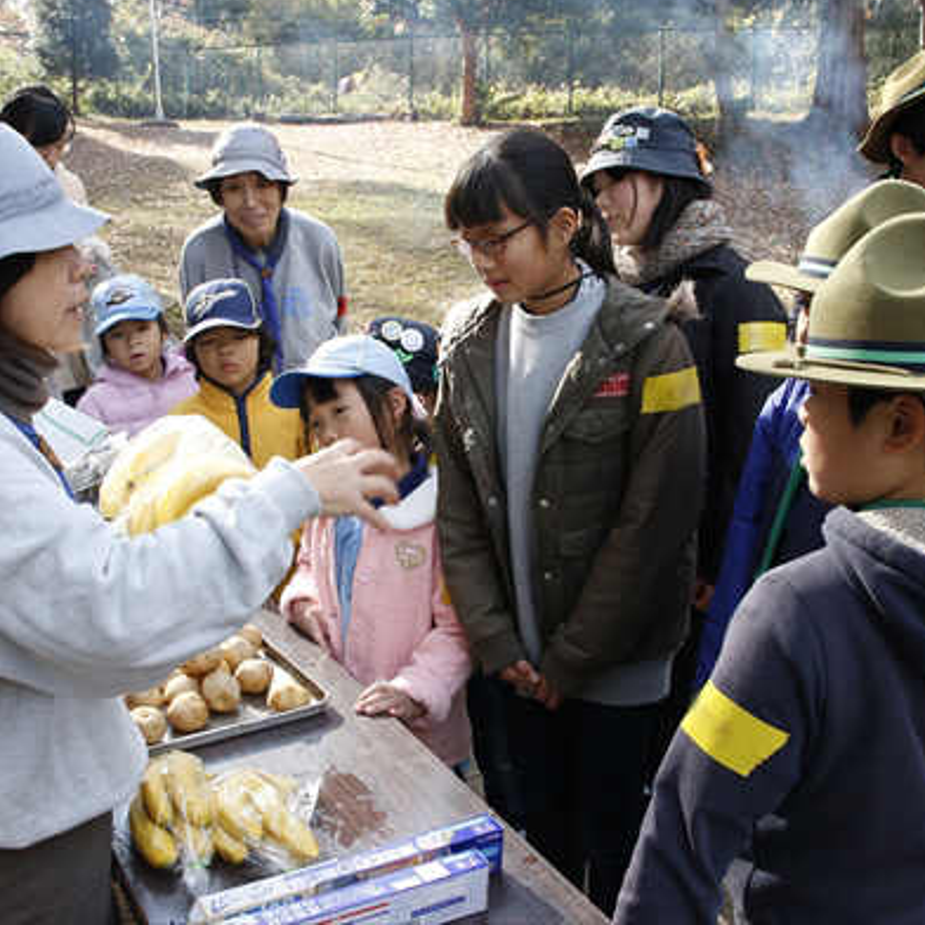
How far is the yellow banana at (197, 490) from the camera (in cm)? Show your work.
Opposite edges: (156, 520), (248, 464)
Real span ≈ 21.5 cm
Span in pixels = √((248 - 156)² + (520 - 464)²) = 108 px
Focal length ≈ 960 px
Distance from the camera = focal length · real span / span in pixels = 960 · 21.5 / 108 = 191.1 cm
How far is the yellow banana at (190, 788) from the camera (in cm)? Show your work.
Opposite edges: (185, 752), (191, 824)
Real span ≈ 13.6 cm
Span in pixels = √((191 - 185)² + (824 - 752)²) = 72 px
Distance from the camera = focal length · real span / span in pixels = 960 · 13.6 / 72 = 181.3 cm
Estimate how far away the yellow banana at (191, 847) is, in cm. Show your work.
Opposite edges: (186, 821), (186, 866)
Real span ≈ 8.1 cm
Span in pixels = 866 - 821 = 45 px
Distance from the camera = focal length · real span / span in pixels = 960 · 8.1 / 45 = 172.8 cm
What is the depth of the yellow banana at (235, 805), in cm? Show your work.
Opposite edges: (215, 780), (248, 843)
Real span ≈ 12.8 cm
Span in pixels = √((248 - 215)² + (843 - 780)²) = 71 px
Distance from the camera = focal length · real span / span in pixels = 960 · 12.8 / 71 = 173.1 cm
